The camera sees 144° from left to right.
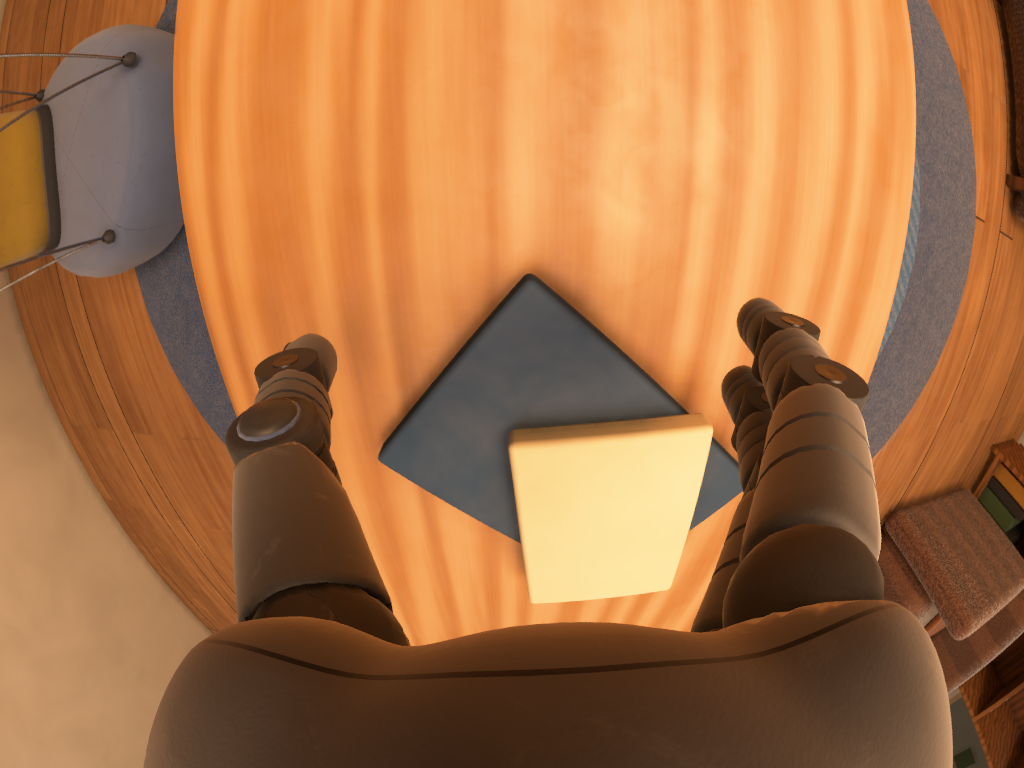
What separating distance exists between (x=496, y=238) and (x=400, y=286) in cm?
7.0

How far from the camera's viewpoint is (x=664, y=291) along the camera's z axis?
0.824 feet

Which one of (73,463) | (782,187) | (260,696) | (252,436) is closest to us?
(260,696)

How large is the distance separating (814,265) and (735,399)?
0.615 feet

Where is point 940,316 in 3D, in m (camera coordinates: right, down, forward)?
(1.174, -0.185, 0.663)

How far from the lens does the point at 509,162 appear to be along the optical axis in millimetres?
215

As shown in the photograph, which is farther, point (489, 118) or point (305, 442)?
point (489, 118)

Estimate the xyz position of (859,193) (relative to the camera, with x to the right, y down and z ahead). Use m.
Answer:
(0.258, -0.142, 0.202)

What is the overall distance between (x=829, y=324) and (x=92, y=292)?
151.2 cm

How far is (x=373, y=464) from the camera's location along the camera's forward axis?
1.079 feet

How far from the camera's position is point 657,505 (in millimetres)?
283

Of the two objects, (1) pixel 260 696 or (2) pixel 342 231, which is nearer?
(1) pixel 260 696

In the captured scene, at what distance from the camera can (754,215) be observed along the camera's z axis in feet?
0.726

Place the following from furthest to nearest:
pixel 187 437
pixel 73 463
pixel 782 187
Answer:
1. pixel 73 463
2. pixel 187 437
3. pixel 782 187

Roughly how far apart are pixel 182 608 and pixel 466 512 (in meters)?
2.486

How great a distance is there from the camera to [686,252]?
0.779 feet

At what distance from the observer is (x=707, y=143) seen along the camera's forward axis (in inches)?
7.94

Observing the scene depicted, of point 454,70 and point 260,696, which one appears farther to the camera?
point 454,70

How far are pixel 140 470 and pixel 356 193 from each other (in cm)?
152.5

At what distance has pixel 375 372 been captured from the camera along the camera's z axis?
11.24 inches

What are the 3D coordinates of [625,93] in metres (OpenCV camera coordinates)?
(0.067, -0.170, 0.191)

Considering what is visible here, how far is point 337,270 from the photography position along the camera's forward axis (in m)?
0.248

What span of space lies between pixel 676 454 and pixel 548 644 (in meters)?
0.253
